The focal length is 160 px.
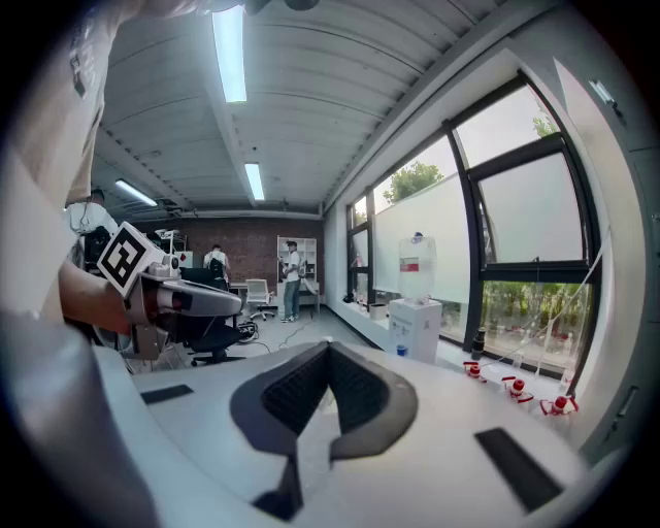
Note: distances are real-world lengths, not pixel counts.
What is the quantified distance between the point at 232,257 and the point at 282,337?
8.680 feet

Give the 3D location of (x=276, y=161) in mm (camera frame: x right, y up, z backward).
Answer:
(-909, 1714, -2224)

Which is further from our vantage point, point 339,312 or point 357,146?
point 339,312

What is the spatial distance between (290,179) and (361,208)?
1.559m

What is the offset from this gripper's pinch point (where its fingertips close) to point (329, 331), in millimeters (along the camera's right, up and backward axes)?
(-35, -1110, -2490)

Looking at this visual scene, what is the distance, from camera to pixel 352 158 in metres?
2.270

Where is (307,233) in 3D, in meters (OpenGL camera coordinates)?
(-0.658, 0.859, -4.188)

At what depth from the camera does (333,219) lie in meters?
3.627

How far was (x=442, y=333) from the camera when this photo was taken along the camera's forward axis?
1306mm

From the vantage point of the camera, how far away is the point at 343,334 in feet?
8.129

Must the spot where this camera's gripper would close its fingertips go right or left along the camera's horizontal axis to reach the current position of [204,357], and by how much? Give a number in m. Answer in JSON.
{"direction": "left", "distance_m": 1.373}

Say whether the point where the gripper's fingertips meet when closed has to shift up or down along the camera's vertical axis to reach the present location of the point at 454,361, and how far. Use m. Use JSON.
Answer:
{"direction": "down", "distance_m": 0.713}

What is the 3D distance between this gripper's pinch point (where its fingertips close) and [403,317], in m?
1.103

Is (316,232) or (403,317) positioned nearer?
(403,317)

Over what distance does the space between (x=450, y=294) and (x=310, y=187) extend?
3.171m

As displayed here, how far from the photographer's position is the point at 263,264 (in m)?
3.856

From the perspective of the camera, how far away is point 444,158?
1.240 meters

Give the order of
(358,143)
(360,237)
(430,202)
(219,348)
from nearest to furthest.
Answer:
(219,348) < (430,202) < (358,143) < (360,237)

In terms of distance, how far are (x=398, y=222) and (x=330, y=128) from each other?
61.72 inches

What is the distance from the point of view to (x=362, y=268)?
9.784 ft

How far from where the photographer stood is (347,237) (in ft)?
11.488

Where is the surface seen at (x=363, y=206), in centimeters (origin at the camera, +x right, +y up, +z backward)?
(64.0, 118.0, -301.5)

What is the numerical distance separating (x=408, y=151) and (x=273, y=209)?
3466 millimetres

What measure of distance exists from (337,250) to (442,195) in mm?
2361

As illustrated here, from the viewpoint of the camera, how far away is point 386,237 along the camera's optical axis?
7.627ft

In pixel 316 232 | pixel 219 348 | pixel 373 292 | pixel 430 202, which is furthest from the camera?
pixel 316 232

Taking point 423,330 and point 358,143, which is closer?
point 423,330
